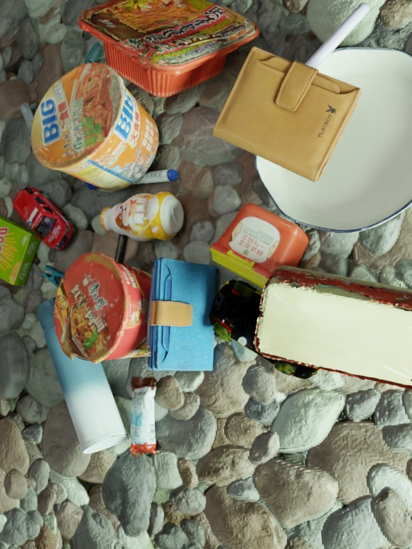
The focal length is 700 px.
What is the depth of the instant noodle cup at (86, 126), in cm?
93.1
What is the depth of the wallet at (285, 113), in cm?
76.1
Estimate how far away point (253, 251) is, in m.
0.761
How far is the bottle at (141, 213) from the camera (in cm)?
91.7
